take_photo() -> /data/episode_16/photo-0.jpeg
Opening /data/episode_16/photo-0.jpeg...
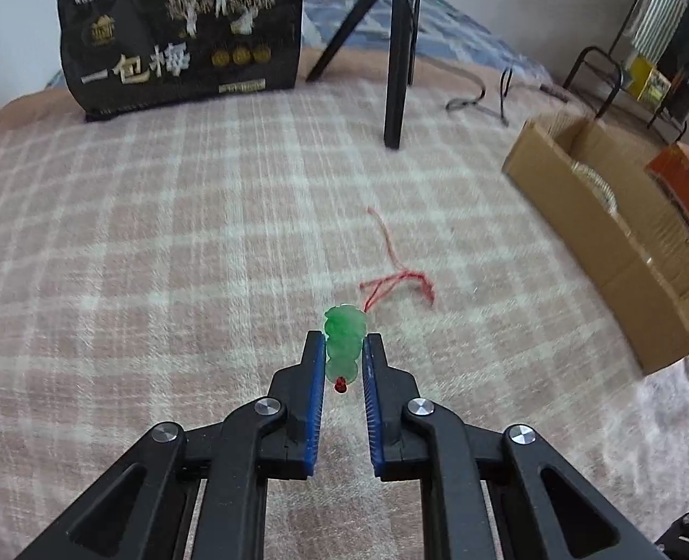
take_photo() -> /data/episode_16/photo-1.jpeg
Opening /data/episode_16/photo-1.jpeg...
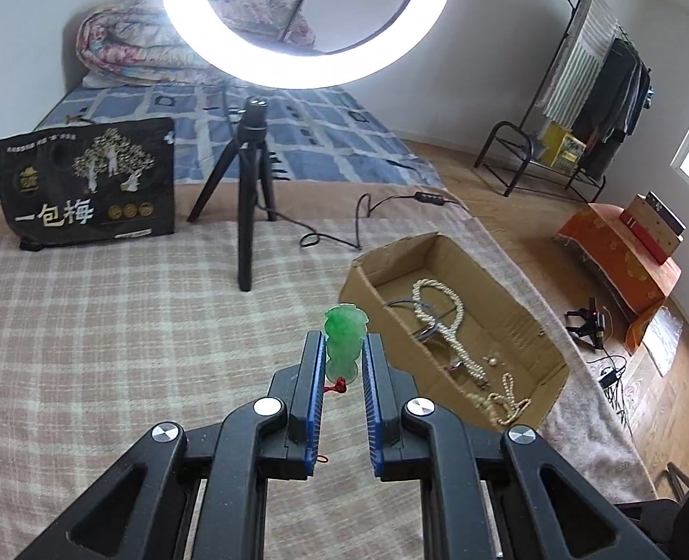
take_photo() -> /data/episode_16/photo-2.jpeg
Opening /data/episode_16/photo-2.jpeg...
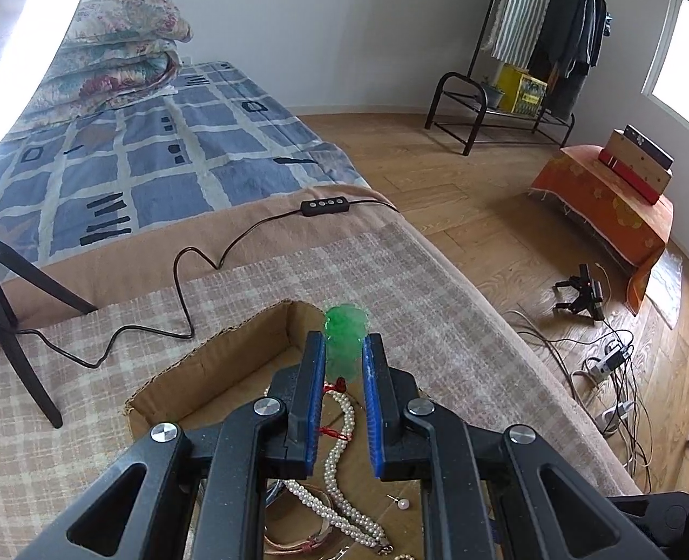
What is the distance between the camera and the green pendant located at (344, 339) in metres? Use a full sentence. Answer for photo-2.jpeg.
Looking through the camera, the green pendant located at (344, 339) is about 0.123 metres away.
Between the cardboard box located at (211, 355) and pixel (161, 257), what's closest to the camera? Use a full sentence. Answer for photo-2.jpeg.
Of the cardboard box located at (211, 355) and pixel (161, 257), nearest the camera position is the cardboard box located at (211, 355).
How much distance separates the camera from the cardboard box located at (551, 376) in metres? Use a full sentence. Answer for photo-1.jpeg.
The distance between the lens and the cardboard box located at (551, 376) is 0.353 metres.
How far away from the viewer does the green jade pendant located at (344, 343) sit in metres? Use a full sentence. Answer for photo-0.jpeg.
The camera sees the green jade pendant located at (344, 343) at a depth of 0.118 metres.
